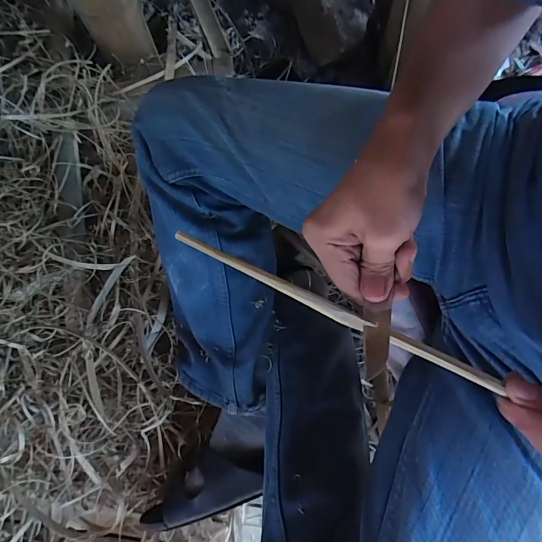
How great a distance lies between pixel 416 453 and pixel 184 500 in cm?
32.5

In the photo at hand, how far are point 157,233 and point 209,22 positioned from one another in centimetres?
42.9

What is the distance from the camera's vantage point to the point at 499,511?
315 mm

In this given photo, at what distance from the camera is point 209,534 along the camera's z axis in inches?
22.77

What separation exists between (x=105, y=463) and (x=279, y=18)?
0.832 metres

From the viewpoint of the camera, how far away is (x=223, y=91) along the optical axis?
40.3cm

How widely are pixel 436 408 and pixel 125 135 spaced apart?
2.055 ft

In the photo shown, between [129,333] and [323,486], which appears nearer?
[323,486]

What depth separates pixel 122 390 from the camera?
0.578 meters

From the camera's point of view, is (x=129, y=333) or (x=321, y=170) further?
(x=129, y=333)

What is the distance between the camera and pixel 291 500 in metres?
0.408

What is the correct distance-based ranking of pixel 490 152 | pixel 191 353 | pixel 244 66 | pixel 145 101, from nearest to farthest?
1. pixel 490 152
2. pixel 145 101
3. pixel 191 353
4. pixel 244 66

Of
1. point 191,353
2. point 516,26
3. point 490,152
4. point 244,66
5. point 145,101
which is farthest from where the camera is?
point 244,66

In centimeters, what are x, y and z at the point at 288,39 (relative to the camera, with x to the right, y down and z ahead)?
(3.5, -45.1, 75.7)

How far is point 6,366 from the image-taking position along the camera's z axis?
55.3cm

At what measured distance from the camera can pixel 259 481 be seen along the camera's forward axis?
20.57 inches

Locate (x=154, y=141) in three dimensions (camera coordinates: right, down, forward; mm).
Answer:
(-126, -141, 422)

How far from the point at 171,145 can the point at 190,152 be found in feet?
0.072

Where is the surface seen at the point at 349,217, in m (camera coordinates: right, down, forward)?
(0.049, -0.034, 0.245)

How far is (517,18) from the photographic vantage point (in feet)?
0.962

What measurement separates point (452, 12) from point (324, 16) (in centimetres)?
48.1

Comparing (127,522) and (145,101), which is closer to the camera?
(145,101)

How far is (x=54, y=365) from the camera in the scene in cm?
57.2
